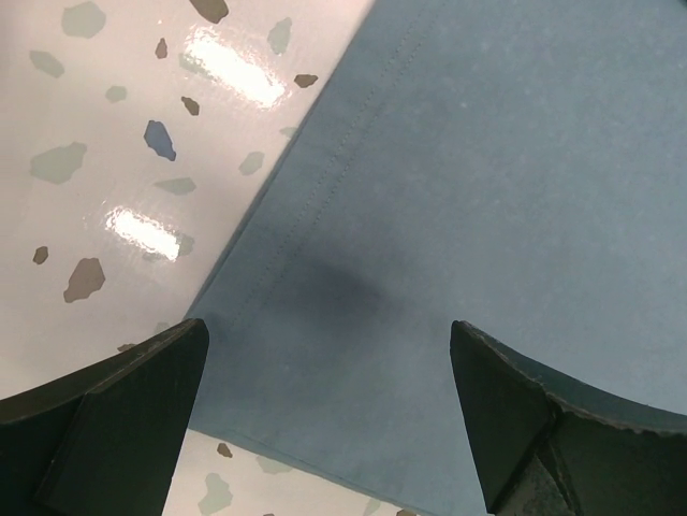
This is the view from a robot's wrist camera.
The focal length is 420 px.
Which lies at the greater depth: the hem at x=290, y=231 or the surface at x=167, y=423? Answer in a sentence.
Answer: Given the hem at x=290, y=231 and the surface at x=167, y=423, the farther one from the lens is the hem at x=290, y=231.
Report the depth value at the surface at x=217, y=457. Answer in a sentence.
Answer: The distance between the lens and the surface at x=217, y=457 is 187 millimeters.
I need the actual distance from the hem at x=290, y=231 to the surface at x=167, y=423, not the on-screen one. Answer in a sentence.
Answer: A string stretched from the hem at x=290, y=231 to the surface at x=167, y=423 would measure 85 millimeters.
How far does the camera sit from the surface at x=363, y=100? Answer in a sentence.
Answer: The surface at x=363, y=100 lies at roughly 168 millimeters from the camera.
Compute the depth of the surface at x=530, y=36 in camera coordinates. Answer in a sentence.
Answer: The z-distance from the camera to the surface at x=530, y=36 is 174 millimeters.
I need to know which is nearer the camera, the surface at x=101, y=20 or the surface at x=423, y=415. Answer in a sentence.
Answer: Looking at the surface at x=101, y=20 and the surface at x=423, y=415, the camera sits closer to the surface at x=101, y=20.
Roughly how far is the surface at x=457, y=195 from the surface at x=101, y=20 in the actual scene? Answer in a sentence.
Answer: The distance separating the surface at x=457, y=195 and the surface at x=101, y=20 is roughly 151 millimeters.
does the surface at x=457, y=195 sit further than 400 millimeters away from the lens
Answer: no
